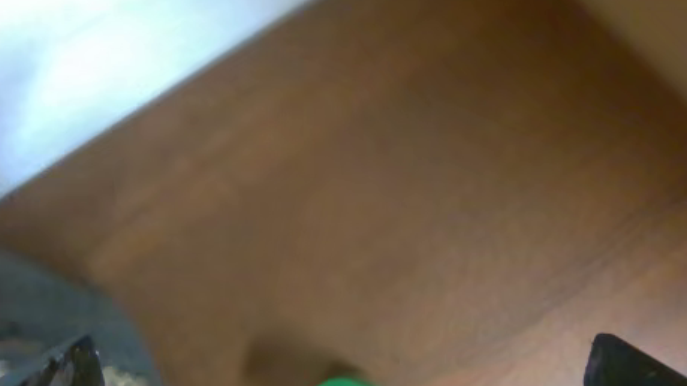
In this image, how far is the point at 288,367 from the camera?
0.437 metres

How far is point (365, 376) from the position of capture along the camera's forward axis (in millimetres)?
428

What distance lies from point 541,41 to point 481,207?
19.0cm

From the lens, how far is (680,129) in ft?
1.499

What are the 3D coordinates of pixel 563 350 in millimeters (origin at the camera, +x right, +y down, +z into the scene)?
(190, 136, 417)

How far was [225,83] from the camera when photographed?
51.9cm

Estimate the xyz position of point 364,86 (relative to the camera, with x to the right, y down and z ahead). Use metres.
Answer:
(0.022, -0.111, 0.502)

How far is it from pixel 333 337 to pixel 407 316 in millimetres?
70

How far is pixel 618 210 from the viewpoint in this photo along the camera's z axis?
1.454ft

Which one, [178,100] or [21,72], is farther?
[178,100]

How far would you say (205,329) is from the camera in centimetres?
45.2

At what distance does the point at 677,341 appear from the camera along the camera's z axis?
41.0 centimetres

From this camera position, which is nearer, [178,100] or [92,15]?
[92,15]

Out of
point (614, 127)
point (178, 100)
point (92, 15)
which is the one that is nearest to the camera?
point (92, 15)

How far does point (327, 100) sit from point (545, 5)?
0.253m

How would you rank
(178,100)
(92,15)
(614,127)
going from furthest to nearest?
(178,100)
(614,127)
(92,15)

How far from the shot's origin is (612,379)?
0.086 m

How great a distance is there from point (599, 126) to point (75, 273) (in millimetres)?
532

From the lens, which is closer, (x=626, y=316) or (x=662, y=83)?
(x=626, y=316)

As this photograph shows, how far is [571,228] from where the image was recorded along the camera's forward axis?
1.455 ft

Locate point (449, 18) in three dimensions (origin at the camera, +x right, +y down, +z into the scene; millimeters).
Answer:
(114, -186, 513)

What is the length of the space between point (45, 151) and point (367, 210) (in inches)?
13.70

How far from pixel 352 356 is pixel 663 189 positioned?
0.325m
